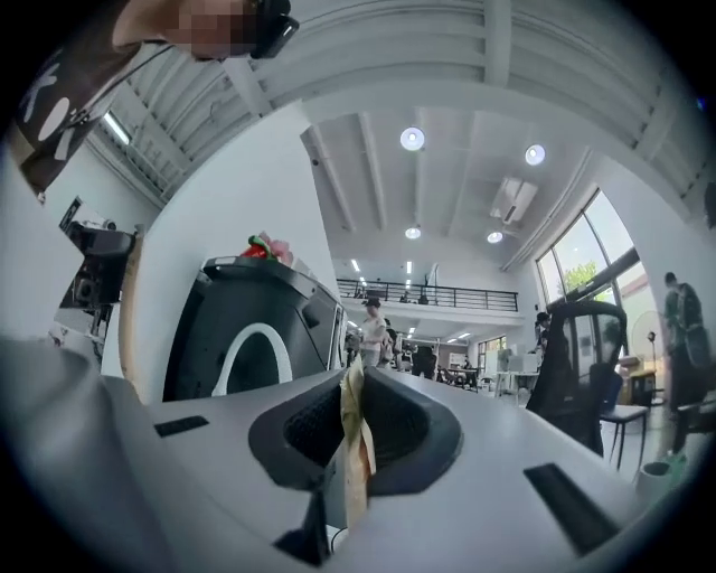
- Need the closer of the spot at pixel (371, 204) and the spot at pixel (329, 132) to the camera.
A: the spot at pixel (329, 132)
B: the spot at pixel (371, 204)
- A
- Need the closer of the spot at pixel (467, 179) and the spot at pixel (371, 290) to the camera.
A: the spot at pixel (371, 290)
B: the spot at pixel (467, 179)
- B
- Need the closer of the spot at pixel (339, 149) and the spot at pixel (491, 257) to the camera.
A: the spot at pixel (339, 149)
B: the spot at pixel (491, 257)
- A
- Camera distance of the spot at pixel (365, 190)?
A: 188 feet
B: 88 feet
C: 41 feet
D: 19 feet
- D
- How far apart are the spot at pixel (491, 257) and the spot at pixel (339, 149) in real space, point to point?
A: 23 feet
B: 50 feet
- A
